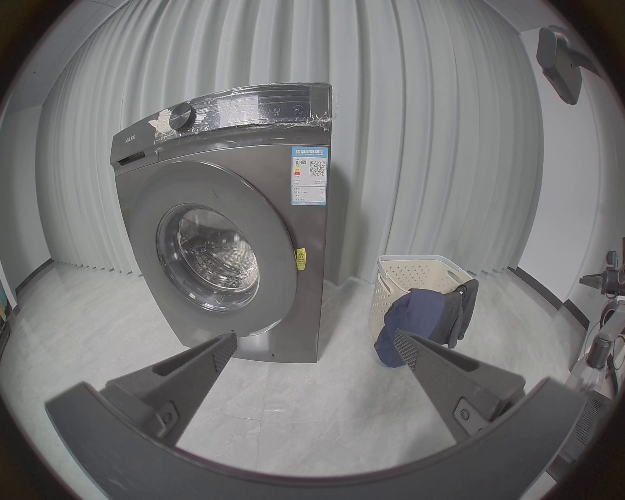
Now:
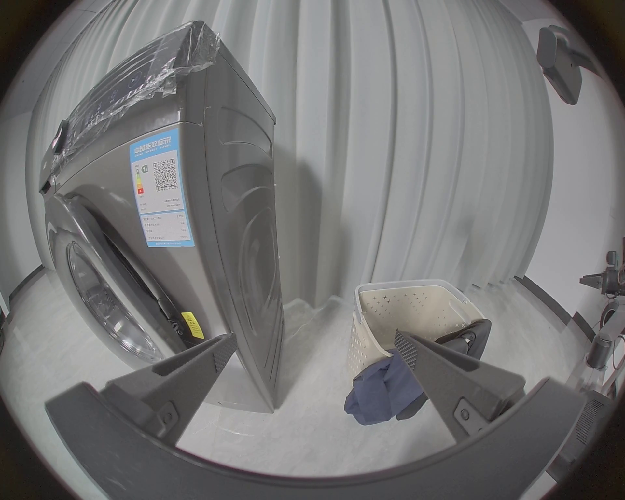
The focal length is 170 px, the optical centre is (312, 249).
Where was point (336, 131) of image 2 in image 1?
[360, 142]
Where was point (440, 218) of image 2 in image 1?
[438, 211]
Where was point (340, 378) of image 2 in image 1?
[365, 335]
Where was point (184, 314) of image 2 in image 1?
[298, 251]
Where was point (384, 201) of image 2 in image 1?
[394, 197]
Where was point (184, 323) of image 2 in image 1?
[294, 258]
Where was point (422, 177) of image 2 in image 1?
[423, 179]
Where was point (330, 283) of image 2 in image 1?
[350, 265]
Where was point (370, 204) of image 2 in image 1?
[384, 199]
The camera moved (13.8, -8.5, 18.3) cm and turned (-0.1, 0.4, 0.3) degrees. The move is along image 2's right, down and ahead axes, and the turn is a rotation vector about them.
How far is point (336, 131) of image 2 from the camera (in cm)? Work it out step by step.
Match in image 1: (360, 142)
Lens distortion: too large to triangulate
Depth by eye ≈ 54.6 cm
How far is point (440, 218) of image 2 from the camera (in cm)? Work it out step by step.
Match in image 1: (438, 211)
Lens distortion: too large to triangulate
Depth by eye ≈ 69.6 cm
